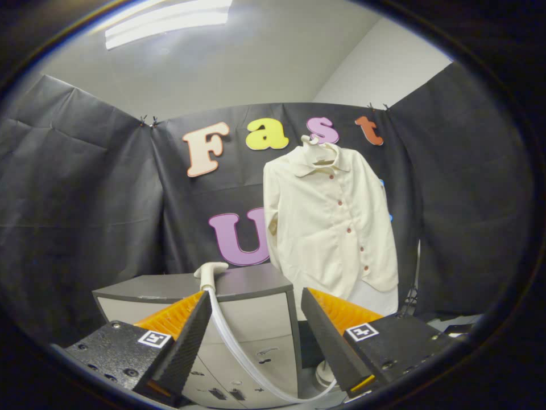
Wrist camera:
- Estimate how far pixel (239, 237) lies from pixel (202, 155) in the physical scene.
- Approx. 53.9cm.
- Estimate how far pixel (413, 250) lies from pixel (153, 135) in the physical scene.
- Approx. 182.6cm.
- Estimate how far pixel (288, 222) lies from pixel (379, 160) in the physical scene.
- Approx. 98.9cm.
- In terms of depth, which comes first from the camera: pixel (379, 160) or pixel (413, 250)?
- Pixel (413, 250).
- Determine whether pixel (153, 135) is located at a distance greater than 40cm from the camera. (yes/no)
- Yes.
